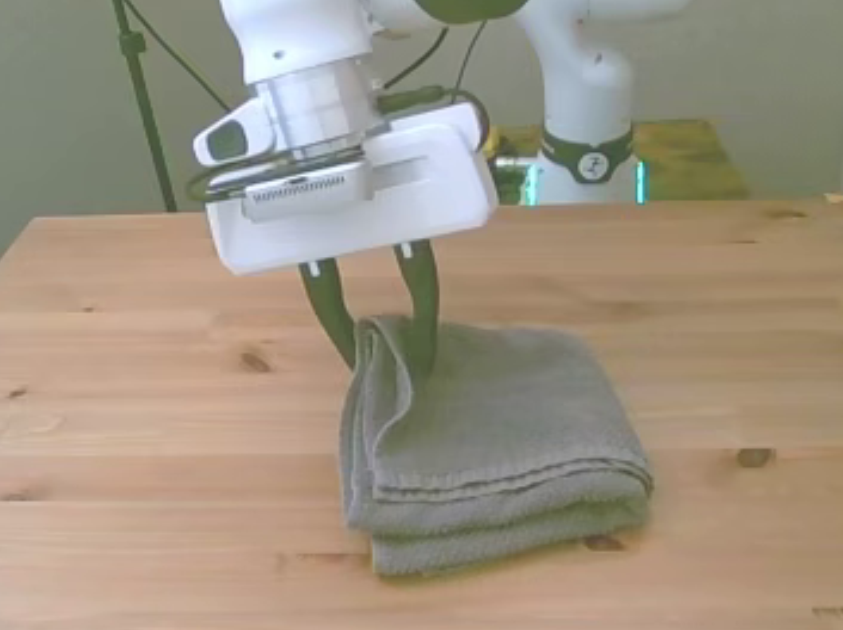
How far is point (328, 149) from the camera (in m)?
0.612
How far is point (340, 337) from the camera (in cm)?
67.4
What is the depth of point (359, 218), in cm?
63.4
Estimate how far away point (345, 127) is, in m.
0.600
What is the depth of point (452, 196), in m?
0.614
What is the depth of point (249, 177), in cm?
63.7
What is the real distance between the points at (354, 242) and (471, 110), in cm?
11.9
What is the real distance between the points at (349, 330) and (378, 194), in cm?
11.3
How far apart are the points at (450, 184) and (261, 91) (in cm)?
13.3
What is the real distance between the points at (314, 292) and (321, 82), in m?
0.154
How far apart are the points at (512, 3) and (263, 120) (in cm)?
17.4
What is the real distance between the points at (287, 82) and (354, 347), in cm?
20.1
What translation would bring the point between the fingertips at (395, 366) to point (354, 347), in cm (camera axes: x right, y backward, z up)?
-3.0, -0.6, 1.3
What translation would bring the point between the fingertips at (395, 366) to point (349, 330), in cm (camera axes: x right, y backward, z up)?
-3.3, -0.3, 2.6
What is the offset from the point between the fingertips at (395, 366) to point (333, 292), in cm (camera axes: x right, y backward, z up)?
-4.3, 1.4, 5.4
